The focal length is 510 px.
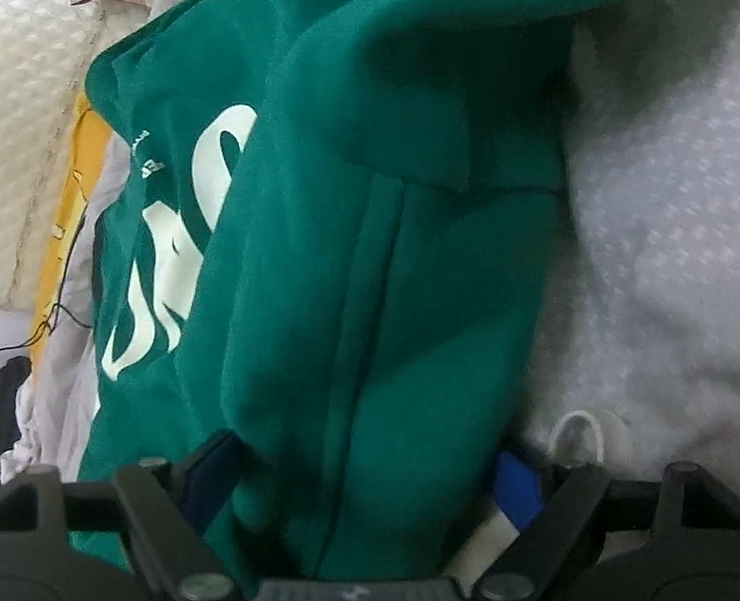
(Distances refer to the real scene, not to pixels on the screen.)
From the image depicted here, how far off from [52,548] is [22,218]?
134.2 cm

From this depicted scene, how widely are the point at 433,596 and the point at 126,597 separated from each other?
0.04 m

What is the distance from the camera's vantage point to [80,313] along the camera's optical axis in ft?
2.42

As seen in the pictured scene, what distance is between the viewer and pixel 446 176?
0.435 feet

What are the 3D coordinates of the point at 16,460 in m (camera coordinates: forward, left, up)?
(1.085, 0.951, -0.425)

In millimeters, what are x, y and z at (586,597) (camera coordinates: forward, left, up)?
(53, -28, -38)

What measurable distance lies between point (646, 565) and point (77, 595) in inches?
3.00

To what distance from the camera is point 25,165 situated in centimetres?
102.0

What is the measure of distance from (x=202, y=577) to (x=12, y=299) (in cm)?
145.4

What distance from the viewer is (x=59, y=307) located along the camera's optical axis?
0.74 m

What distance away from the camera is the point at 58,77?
958mm

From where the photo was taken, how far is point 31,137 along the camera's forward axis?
99.5 cm

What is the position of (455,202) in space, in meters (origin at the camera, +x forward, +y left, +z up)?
(0.133, -0.023, 0.026)

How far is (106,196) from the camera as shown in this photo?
0.69m

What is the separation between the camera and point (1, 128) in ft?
3.11

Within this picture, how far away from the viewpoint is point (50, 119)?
3.273 feet
